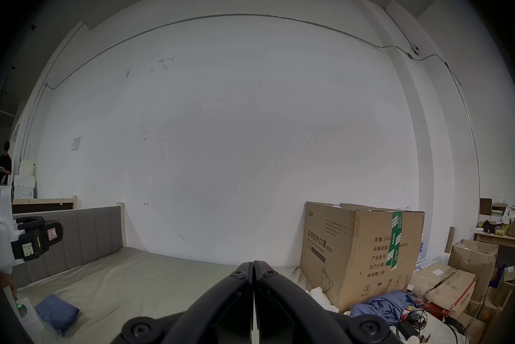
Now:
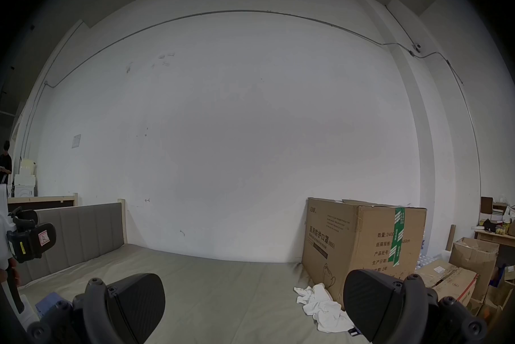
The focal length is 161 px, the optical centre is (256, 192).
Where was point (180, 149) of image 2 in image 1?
[179, 153]
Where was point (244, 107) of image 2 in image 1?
[243, 112]
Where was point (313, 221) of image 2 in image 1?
[311, 225]
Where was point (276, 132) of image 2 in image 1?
[274, 137]
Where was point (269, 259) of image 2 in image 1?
[267, 263]
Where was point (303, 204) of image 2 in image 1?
[301, 208]
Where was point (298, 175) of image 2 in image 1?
[296, 180]
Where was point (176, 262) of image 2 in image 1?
[175, 265]
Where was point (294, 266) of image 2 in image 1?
[292, 270]
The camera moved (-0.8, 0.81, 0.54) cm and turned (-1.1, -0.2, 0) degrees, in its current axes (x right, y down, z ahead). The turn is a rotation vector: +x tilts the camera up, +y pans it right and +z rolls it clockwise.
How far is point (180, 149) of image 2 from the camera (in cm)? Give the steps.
In image 1: (179, 153)
Lens distortion: too large to triangulate
Estimated depth ≈ 112.1 cm
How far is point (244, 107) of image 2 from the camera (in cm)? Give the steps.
In image 1: (243, 112)
Lens distortion: too large to triangulate
Estimated depth ≈ 112.6 cm
